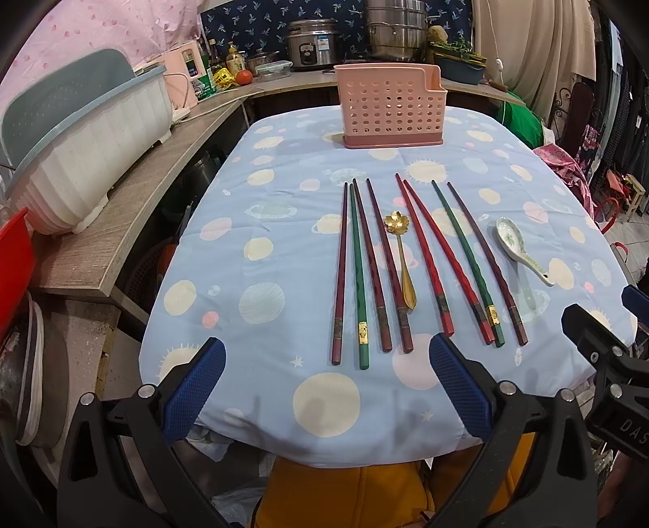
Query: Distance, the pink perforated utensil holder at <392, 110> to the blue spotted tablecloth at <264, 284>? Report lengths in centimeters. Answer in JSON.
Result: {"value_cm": 32.9}
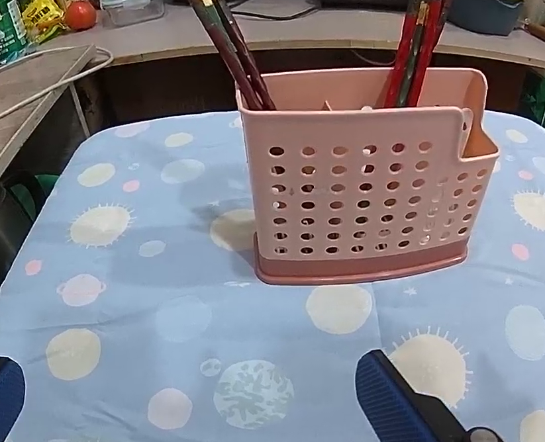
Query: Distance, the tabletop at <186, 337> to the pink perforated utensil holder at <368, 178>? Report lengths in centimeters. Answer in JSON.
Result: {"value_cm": 16.7}
